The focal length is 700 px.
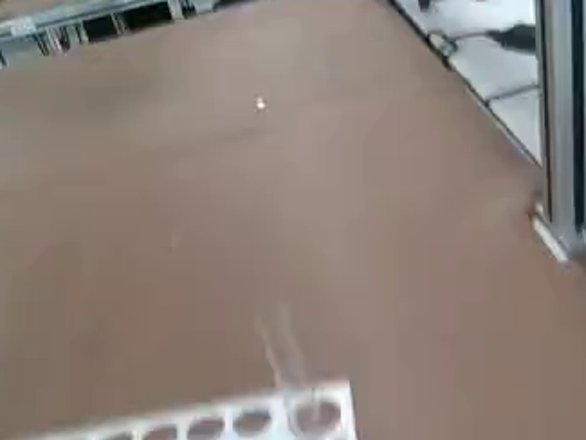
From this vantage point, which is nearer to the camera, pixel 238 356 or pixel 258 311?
pixel 238 356

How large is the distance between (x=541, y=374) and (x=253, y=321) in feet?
0.856

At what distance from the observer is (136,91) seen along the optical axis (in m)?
1.336

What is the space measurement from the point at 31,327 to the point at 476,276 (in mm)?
449

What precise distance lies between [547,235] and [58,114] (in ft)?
3.197

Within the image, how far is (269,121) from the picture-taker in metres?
1.051

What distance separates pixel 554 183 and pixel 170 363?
38.1cm

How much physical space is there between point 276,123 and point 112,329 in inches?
18.07

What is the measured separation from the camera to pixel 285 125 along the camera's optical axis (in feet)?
3.360

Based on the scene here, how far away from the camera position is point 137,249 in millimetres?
809

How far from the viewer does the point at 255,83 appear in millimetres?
1213

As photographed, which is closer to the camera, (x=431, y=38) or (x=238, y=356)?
(x=238, y=356)

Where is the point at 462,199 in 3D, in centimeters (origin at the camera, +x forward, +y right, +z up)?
(74.1, 18.1, 2.2)

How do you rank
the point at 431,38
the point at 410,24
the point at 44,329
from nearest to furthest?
the point at 44,329
the point at 431,38
the point at 410,24

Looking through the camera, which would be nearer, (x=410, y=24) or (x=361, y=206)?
(x=361, y=206)

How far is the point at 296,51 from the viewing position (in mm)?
1323

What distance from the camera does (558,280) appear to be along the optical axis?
1.944 feet

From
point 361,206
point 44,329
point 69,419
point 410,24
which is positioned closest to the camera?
point 69,419

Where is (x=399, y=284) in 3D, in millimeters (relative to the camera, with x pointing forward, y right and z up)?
(642, 99, -59)

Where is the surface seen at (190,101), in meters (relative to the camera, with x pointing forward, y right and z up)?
(1.214, -0.175, 0.202)

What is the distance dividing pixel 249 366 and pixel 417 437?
166 millimetres

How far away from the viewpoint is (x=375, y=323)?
0.601m

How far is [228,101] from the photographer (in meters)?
1.171
